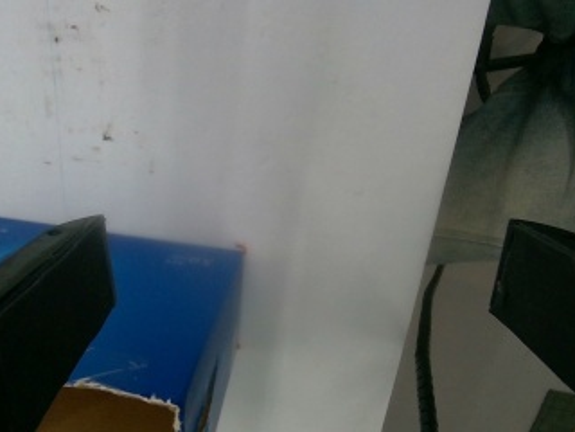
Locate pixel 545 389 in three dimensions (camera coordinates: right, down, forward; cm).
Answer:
(70.4, 47.6, 110.8)

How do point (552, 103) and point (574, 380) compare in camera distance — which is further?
point (552, 103)

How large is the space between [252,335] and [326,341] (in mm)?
64

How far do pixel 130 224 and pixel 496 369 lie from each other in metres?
1.13

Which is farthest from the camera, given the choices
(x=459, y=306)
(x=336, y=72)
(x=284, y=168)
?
(x=459, y=306)

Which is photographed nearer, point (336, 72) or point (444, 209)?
point (336, 72)

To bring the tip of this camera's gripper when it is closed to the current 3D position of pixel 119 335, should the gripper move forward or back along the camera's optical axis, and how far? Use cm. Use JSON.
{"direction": "forward", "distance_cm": 8.8}

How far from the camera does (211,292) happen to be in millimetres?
255

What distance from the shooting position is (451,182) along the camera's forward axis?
44.2cm

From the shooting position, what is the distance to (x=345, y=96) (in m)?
0.28

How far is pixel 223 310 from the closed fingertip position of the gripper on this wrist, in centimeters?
15.4

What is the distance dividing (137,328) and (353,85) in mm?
209

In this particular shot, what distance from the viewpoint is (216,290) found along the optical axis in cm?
25.7

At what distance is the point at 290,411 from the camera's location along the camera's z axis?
369 millimetres

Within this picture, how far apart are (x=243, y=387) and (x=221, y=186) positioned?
0.20 metres

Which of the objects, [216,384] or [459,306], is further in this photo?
[459,306]

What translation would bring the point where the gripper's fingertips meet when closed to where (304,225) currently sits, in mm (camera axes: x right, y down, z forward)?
(10, 0, 193)

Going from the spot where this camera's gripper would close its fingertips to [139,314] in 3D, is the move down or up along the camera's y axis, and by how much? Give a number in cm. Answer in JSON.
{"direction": "down", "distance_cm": 5.0}

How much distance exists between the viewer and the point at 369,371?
34.8 cm

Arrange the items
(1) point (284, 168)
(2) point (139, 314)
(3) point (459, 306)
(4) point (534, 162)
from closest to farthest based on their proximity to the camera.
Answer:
(2) point (139, 314) < (1) point (284, 168) < (4) point (534, 162) < (3) point (459, 306)

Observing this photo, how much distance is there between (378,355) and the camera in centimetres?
34.1

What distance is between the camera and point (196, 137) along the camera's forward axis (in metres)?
0.29

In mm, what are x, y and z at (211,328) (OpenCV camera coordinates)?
(-44, 65, 222)

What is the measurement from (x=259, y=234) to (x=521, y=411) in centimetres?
119.6

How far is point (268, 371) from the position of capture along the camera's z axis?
0.35 metres

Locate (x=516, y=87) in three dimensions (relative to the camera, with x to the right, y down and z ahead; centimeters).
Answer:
(26.0, -14.6, 45.9)

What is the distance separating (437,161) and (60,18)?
11.38 inches
